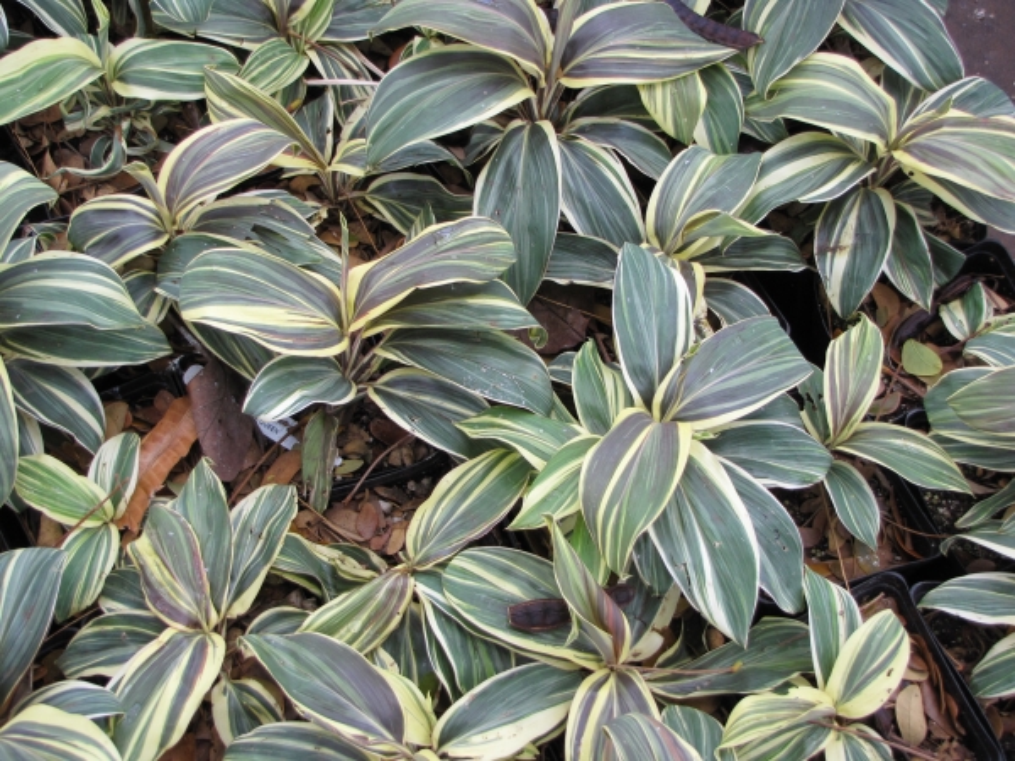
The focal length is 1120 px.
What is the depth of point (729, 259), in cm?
82.3
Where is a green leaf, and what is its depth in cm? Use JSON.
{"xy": [711, 545], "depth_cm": 67.1}
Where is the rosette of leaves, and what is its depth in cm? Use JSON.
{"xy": [675, 448], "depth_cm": 67.0}
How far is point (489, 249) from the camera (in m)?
0.713
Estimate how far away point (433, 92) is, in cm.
76.0
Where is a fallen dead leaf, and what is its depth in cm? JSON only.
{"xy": [159, 457], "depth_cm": 76.8}
